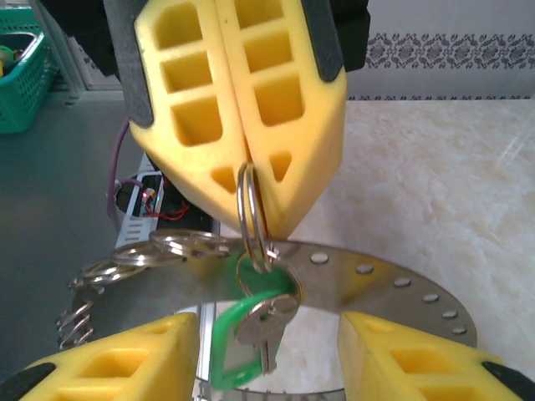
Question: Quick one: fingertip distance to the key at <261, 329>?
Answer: 0.003 m

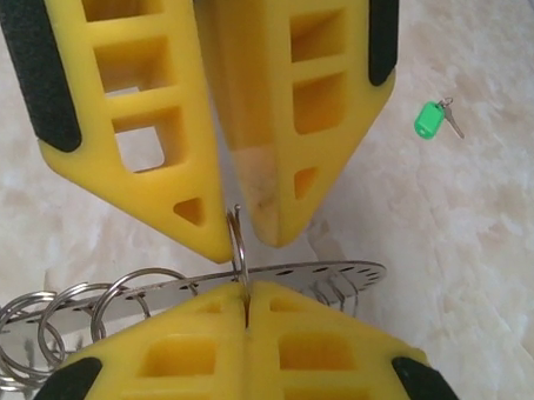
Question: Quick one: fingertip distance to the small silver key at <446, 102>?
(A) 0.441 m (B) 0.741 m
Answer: A

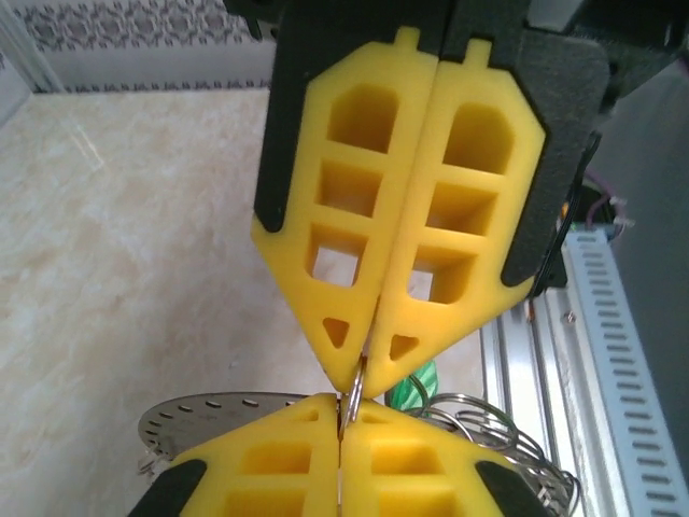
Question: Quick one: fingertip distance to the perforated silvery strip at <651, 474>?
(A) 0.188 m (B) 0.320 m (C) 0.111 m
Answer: B

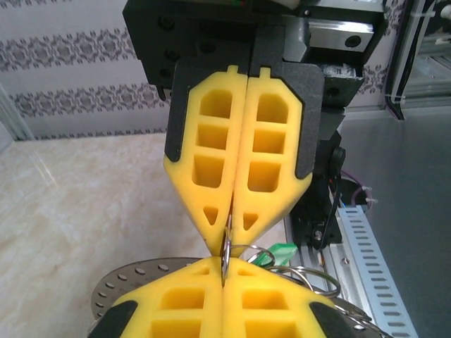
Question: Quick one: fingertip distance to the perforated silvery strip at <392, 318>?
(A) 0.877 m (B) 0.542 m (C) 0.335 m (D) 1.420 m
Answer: C

